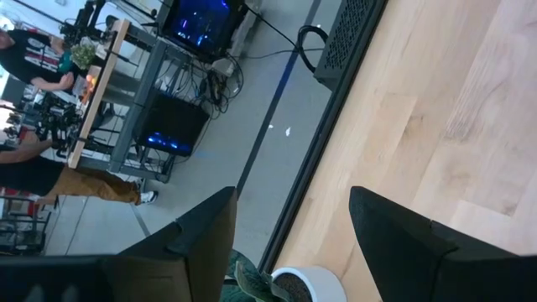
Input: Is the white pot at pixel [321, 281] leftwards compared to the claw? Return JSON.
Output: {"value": false}
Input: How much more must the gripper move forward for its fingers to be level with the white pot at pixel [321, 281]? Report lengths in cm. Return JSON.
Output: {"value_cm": 19}
